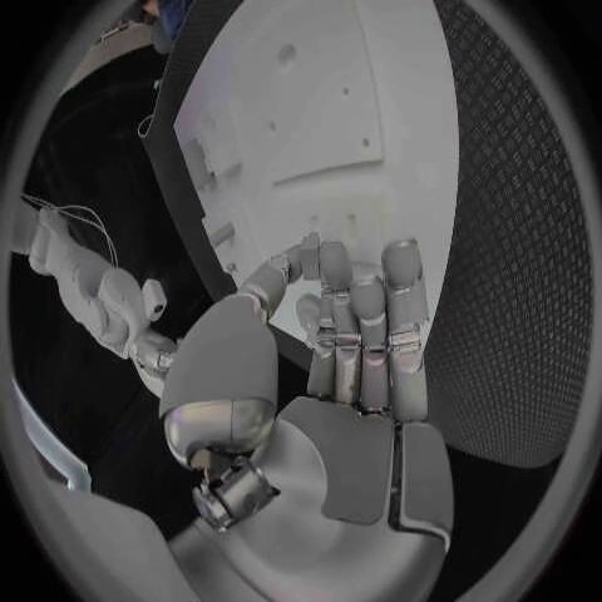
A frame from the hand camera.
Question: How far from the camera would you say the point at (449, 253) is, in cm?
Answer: The camera is 10.0 cm from the point at (449, 253).

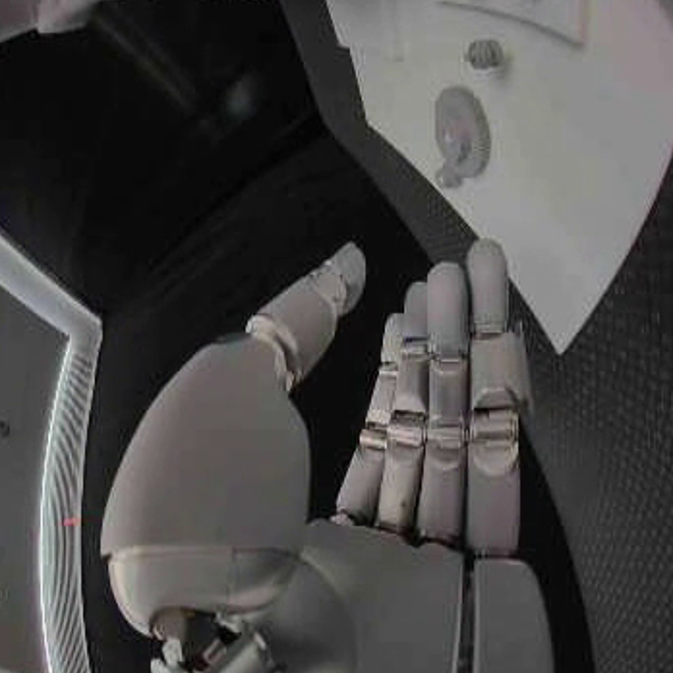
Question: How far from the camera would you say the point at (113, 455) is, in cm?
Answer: The camera is 96.6 cm from the point at (113, 455).

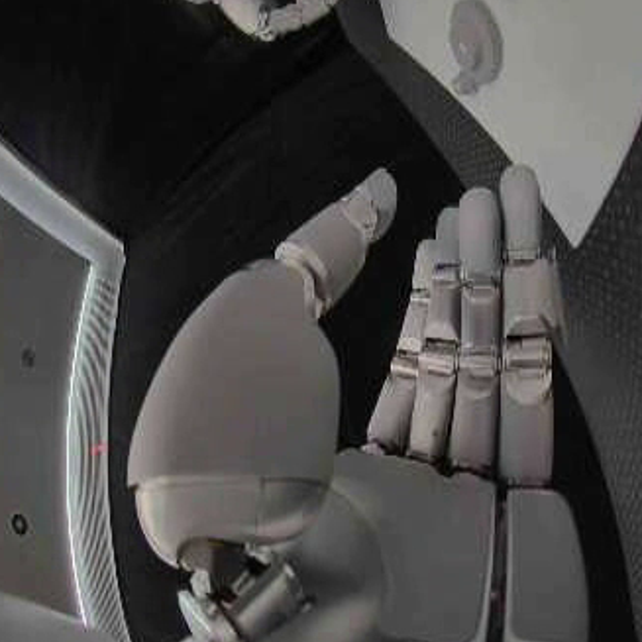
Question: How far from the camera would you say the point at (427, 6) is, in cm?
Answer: The camera is 18.6 cm from the point at (427, 6).

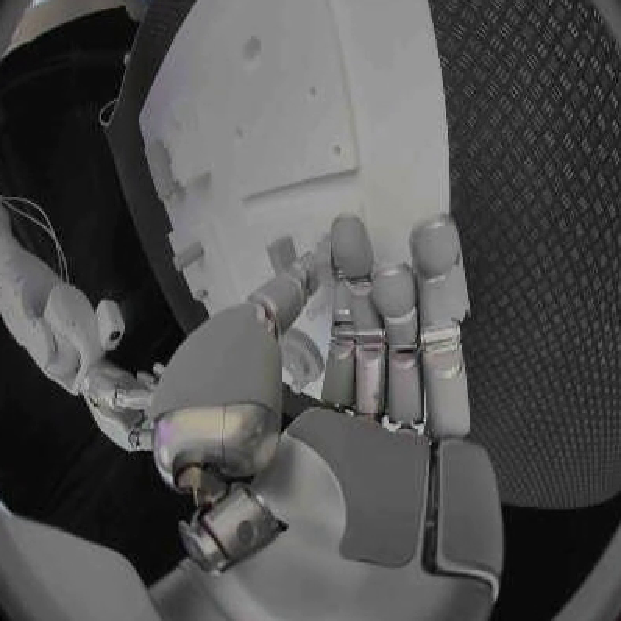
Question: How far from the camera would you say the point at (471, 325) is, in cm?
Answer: The camera is 12.0 cm from the point at (471, 325).

